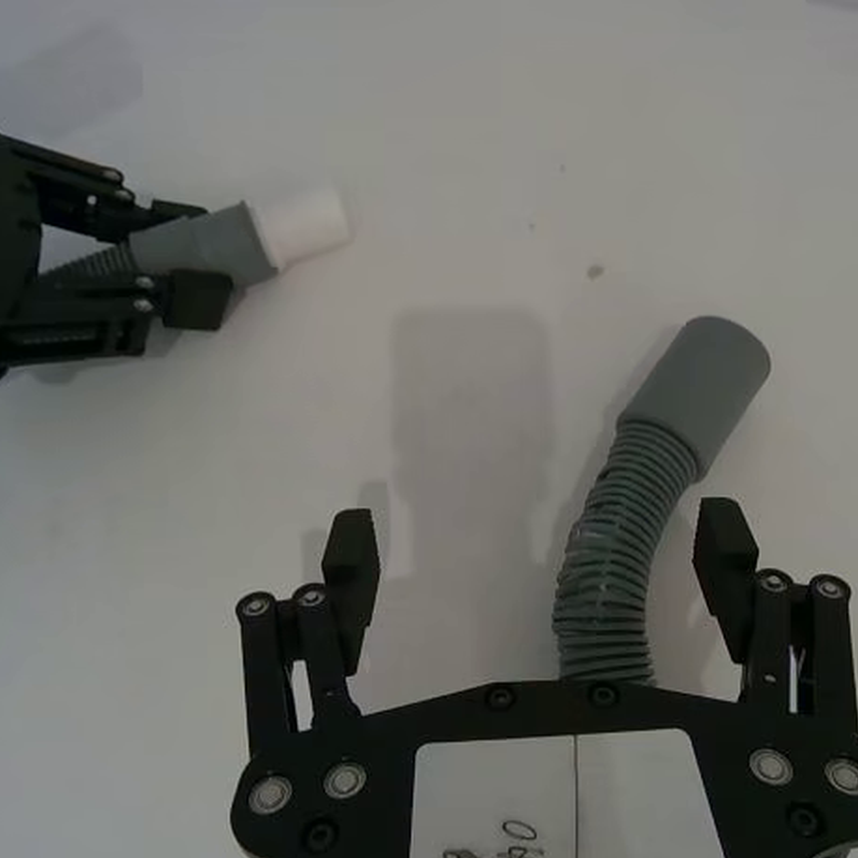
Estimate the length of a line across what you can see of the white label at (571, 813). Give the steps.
Real size ≈ 4.1 cm
Opposite edges: (414, 813), (711, 813)
Apparent size = 711 − 414 = 297 px
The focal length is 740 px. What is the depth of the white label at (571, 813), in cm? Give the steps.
Distance from the camera = focal length × real size / apparent size = 740 × 4.1 / 297 = 10.2 cm
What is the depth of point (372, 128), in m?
0.281
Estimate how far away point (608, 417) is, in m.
0.221
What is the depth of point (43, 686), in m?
0.194
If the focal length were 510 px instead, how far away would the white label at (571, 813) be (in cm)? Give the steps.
Distance from the camera = focal length × real size / apparent size = 510 × 4.1 / 297 = 7.0 cm
